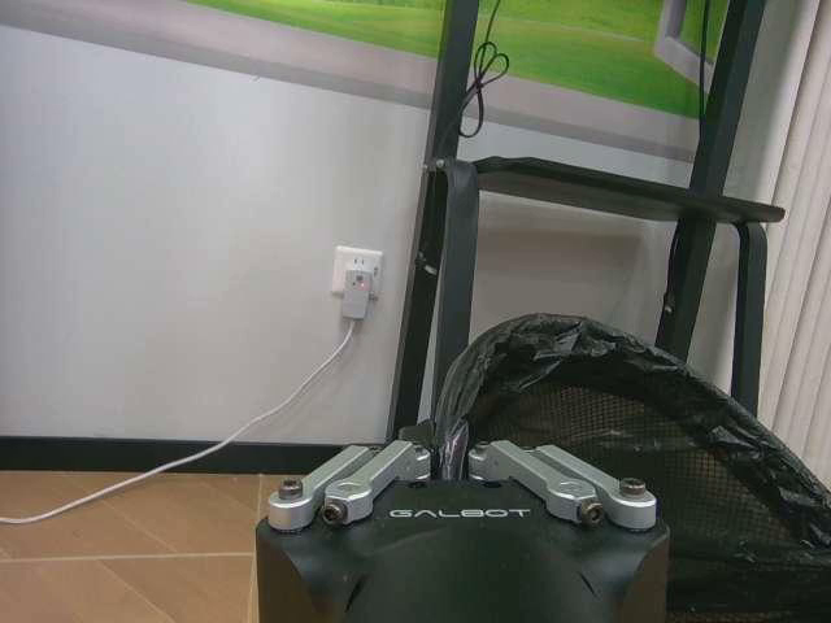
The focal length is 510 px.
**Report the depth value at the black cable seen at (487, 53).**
35.3 in

